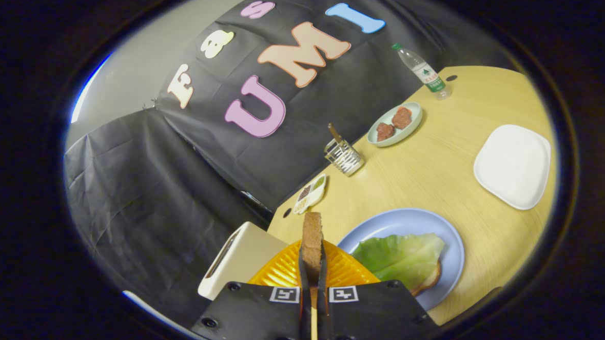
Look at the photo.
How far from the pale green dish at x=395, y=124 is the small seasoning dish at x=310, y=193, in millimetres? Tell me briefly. Close to 399 mm.
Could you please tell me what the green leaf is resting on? Something brown on a blue plate
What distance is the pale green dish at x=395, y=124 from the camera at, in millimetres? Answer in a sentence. The pale green dish at x=395, y=124 sits about 444 mm away.
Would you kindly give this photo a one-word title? Tabletop
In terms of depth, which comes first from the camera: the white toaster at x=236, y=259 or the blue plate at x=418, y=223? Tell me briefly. Going with the blue plate.
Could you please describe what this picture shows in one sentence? A gripper holds a brown piece of something over a light wooden table with a leafy green item on a blue plate, other dishes and a bottle, in front of a black cloth with colorful letters.
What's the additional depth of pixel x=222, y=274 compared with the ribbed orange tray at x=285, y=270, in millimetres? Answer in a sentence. Depth difference is 84 mm.
